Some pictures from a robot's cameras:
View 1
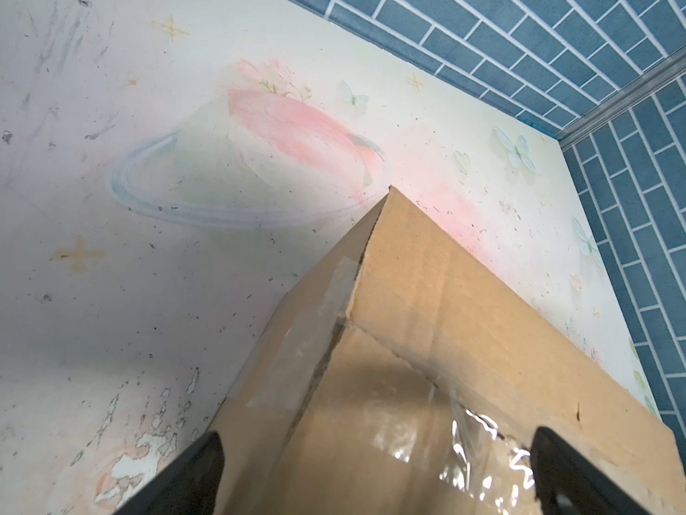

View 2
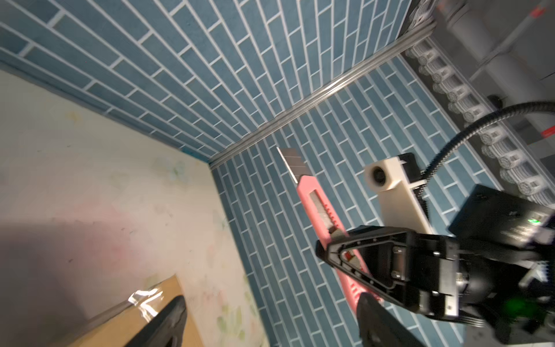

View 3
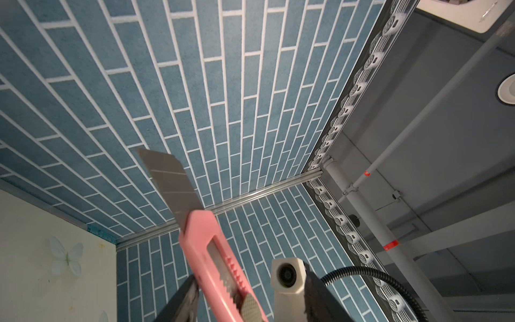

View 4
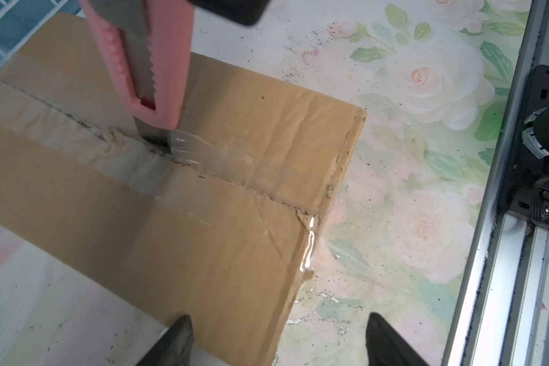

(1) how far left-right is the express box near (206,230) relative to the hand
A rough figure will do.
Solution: 3 centimeters left
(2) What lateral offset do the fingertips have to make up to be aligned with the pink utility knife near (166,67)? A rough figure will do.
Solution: 3 centimeters left
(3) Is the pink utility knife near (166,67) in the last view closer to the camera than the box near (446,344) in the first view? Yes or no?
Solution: Yes
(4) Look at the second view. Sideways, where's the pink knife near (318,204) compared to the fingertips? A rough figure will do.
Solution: 5 centimeters right
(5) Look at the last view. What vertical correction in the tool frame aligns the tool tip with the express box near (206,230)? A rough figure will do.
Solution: 2 centimeters up
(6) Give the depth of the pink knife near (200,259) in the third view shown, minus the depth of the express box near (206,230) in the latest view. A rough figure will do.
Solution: -3 centimeters
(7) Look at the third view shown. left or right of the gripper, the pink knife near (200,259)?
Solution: Left
